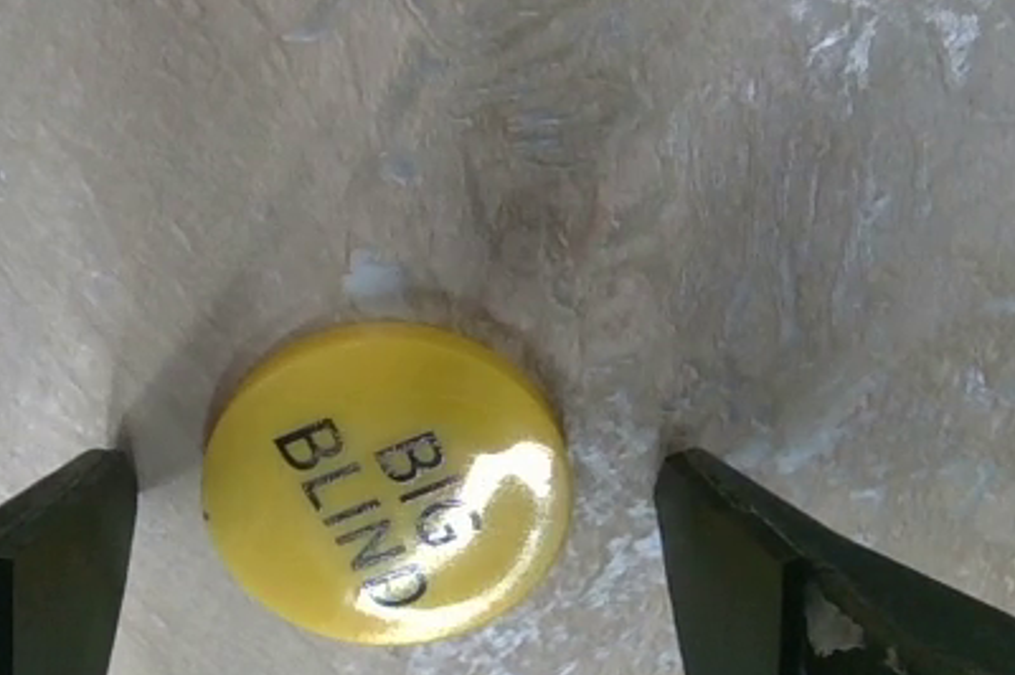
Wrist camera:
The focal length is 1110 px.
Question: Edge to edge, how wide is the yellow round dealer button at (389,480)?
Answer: I'd put it at 4.9 centimeters.

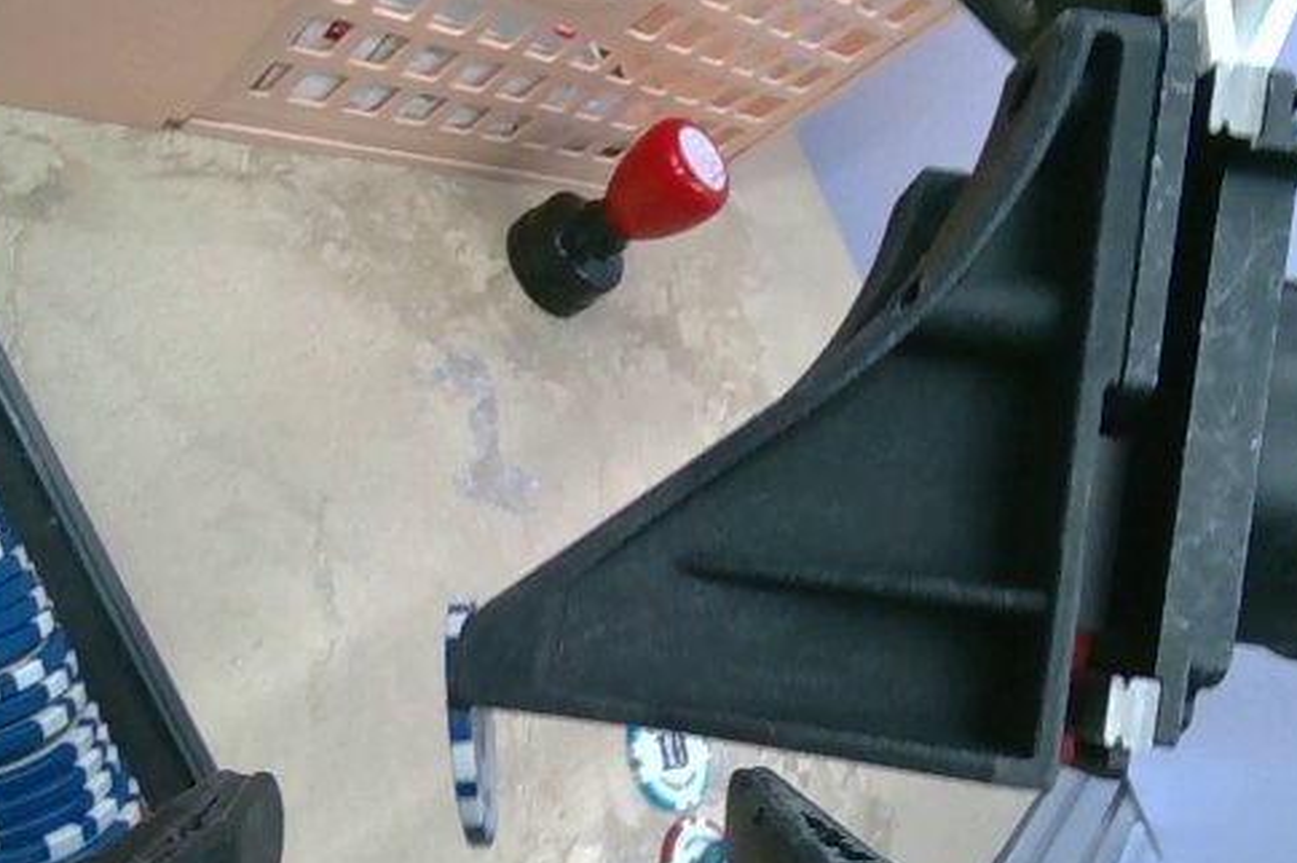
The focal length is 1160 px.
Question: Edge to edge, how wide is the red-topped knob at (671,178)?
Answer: I'd put it at 4.2 centimeters.

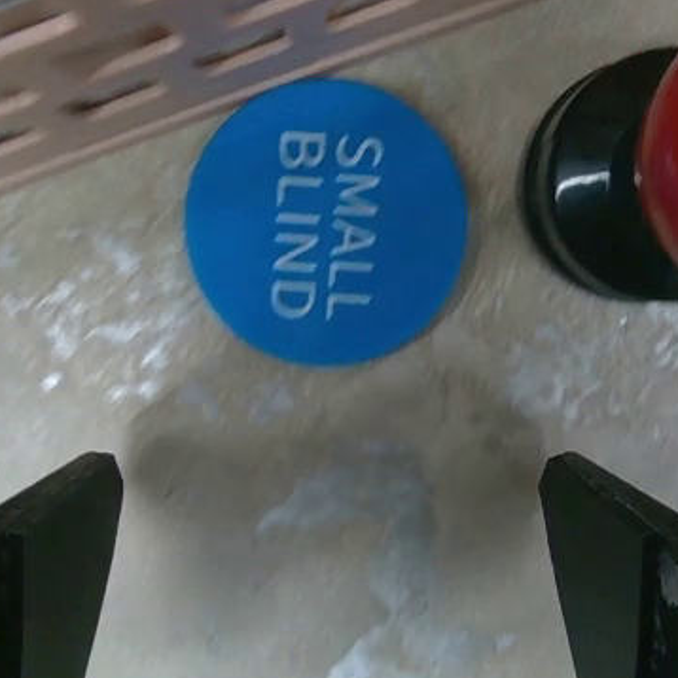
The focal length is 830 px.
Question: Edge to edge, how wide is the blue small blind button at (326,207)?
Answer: I'd put it at 4.9 centimeters.

